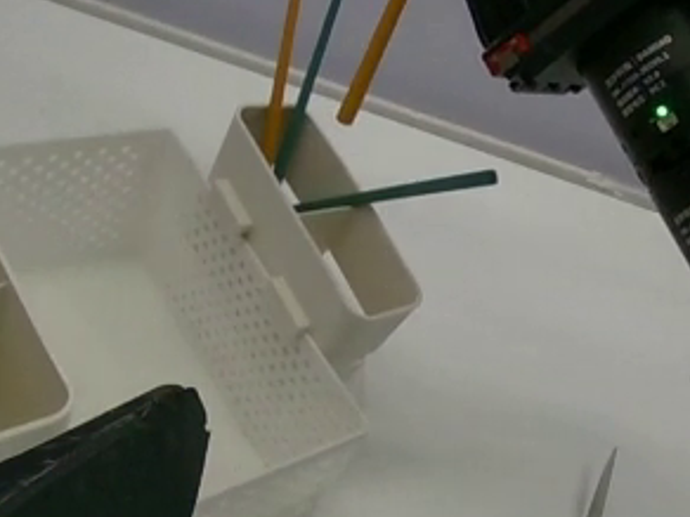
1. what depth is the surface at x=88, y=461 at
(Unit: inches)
The depth is 4.5 inches.
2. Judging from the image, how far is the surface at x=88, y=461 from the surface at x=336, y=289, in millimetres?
About 297 millimetres.
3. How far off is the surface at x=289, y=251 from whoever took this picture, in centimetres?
Estimated at 43.2 centimetres.
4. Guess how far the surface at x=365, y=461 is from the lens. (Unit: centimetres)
Close to 52.5 centimetres.
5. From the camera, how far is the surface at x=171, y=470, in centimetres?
13.9 centimetres, roughly.
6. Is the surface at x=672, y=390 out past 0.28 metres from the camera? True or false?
True
